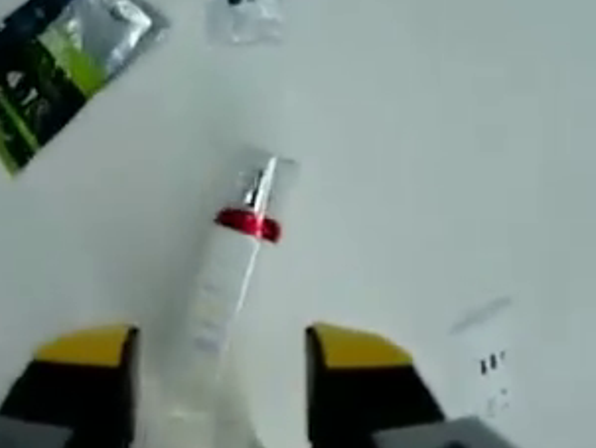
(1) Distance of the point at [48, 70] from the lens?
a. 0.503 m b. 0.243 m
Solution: b
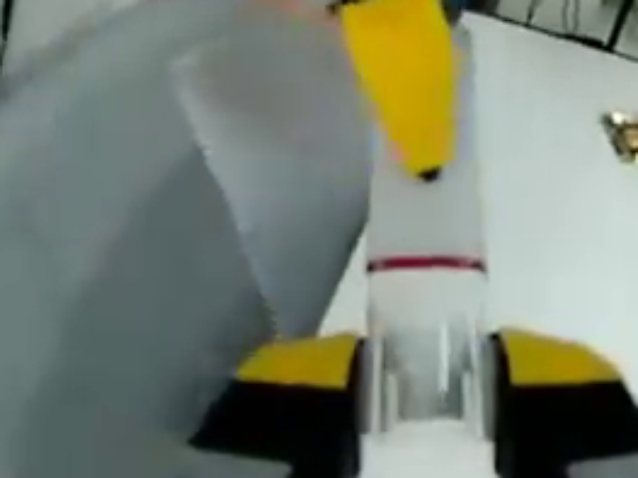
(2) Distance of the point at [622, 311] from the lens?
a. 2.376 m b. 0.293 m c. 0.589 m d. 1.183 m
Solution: b
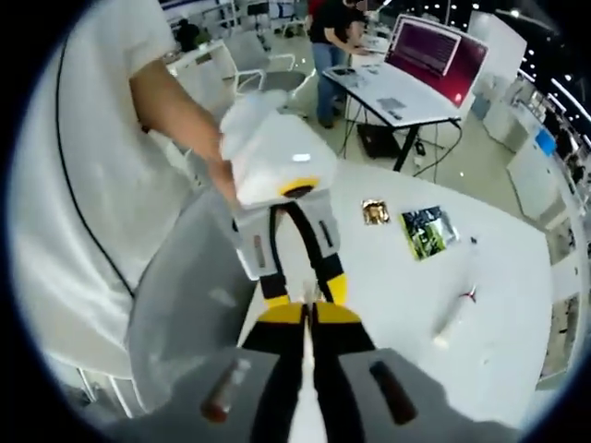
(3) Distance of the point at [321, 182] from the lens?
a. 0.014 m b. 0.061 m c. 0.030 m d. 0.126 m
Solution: d
